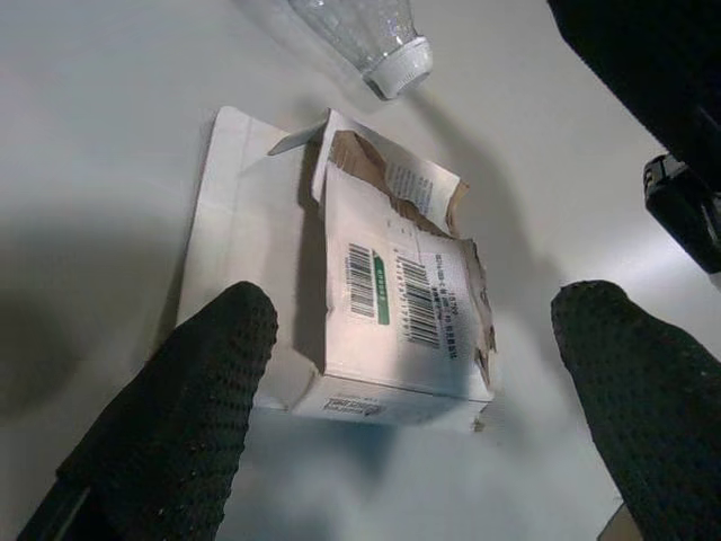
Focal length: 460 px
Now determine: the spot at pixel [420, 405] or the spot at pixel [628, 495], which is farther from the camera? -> The spot at pixel [420, 405]
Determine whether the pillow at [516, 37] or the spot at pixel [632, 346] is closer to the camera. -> Not visible
